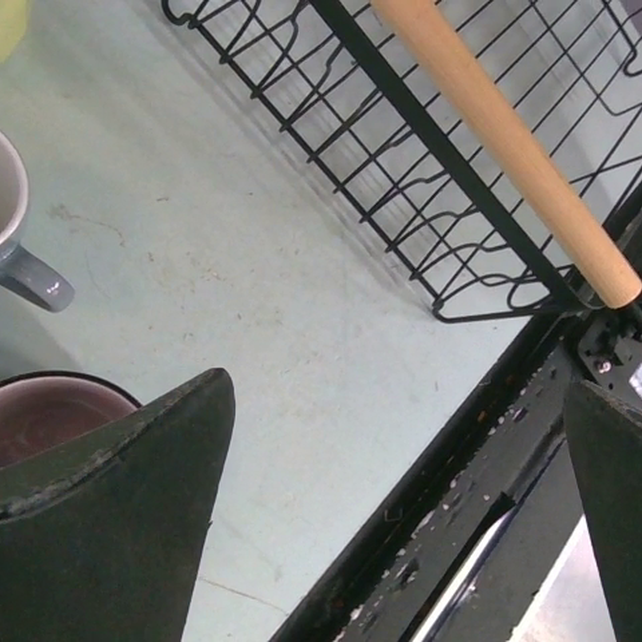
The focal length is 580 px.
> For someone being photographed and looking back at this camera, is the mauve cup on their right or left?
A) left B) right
B) right
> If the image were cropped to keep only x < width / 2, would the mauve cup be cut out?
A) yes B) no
B) no
